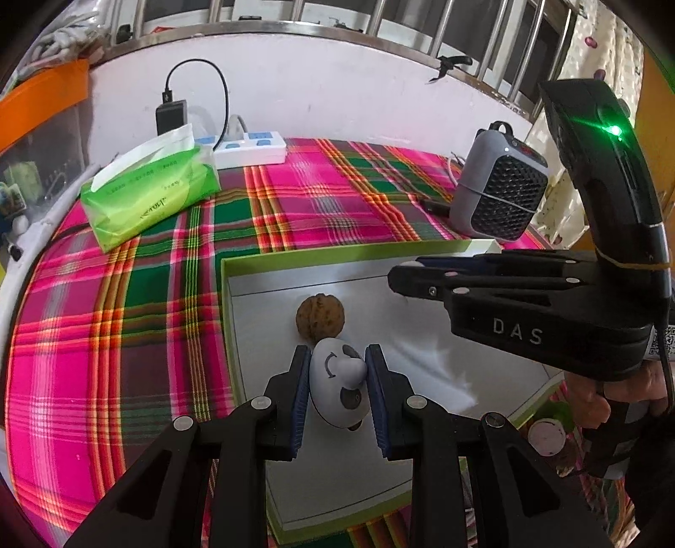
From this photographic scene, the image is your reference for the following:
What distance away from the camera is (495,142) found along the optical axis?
195mm

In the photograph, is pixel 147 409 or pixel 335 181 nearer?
pixel 147 409

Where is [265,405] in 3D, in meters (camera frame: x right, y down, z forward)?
(-0.023, 0.038, 0.074)

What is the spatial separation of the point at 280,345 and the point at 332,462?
0.243 feet

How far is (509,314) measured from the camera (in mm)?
74

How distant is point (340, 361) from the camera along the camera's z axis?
0.109 meters

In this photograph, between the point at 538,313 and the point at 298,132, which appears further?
the point at 298,132

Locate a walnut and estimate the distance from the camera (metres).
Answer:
[321, 317], 0.142 metres

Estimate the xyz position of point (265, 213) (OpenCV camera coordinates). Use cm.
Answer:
(-6.7, -6.9, 22.9)

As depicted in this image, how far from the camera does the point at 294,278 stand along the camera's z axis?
17.2 centimetres

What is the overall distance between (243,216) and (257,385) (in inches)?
6.16

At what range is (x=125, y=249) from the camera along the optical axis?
171mm

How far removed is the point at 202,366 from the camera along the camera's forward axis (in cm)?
13.2

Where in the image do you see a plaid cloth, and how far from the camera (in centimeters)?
(127, 315), 13.7 centimeters

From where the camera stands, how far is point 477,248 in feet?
0.724

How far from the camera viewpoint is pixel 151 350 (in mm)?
128

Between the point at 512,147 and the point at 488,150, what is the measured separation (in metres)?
0.028

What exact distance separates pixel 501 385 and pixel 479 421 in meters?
0.125

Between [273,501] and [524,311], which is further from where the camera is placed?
[273,501]

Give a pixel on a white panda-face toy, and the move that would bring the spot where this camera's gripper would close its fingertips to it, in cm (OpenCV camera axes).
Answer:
(338, 388), offset (0.1, 0.8, -2.6)
